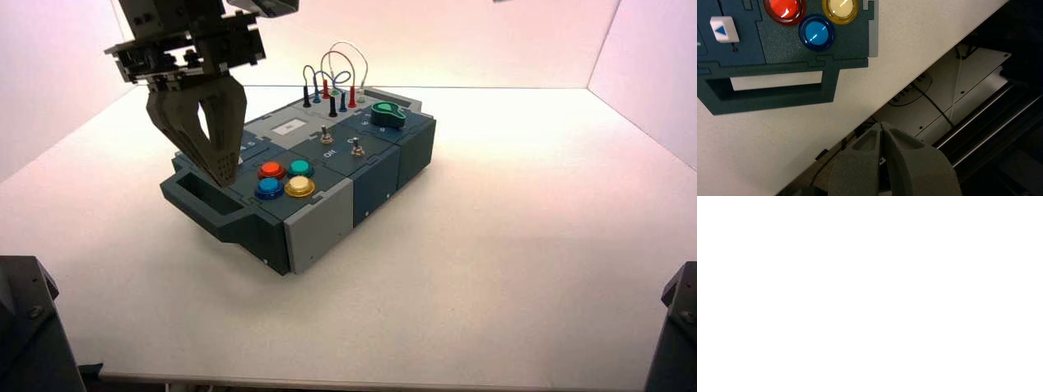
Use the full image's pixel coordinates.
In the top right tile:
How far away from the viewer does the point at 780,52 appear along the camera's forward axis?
16.6cm

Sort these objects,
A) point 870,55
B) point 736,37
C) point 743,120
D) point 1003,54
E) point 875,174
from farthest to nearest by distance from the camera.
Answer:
point 1003,54 → point 743,120 → point 870,55 → point 736,37 → point 875,174

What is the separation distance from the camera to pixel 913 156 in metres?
0.080

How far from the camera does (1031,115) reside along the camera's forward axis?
31.6 cm

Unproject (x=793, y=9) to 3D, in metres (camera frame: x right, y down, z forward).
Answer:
(-0.064, -0.075, 0.147)

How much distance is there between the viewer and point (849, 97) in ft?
0.985

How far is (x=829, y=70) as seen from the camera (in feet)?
0.606

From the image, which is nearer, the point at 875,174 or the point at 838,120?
the point at 875,174

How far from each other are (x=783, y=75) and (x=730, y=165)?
18.7cm

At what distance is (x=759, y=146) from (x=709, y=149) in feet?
0.228

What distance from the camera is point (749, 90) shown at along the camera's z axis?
18.8cm

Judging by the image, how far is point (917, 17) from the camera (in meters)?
0.274

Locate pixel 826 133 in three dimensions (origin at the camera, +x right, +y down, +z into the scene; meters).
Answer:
(-0.077, 0.063, 0.319)

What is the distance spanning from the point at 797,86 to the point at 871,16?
11.0cm

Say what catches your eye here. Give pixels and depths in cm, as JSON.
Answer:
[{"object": "white slider cap", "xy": [724, 28], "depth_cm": 13.7}, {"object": "handle", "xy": [770, 98], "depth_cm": 18.1}]

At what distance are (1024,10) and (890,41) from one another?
0.300 metres

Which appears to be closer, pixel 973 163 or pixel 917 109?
pixel 973 163

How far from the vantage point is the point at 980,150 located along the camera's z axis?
32.5cm
